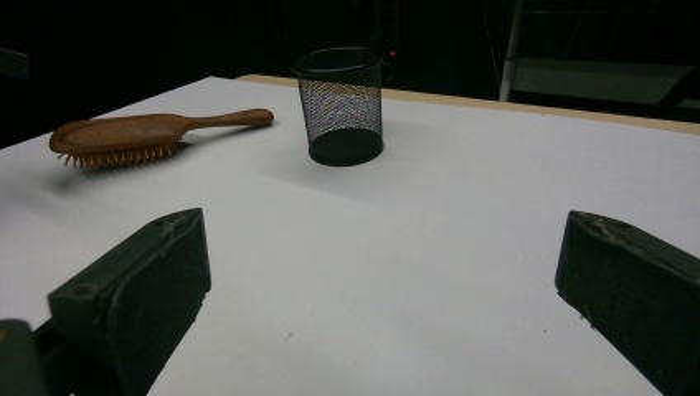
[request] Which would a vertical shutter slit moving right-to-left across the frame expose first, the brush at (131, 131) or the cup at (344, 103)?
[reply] the cup
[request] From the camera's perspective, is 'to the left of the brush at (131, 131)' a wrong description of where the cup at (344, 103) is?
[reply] yes
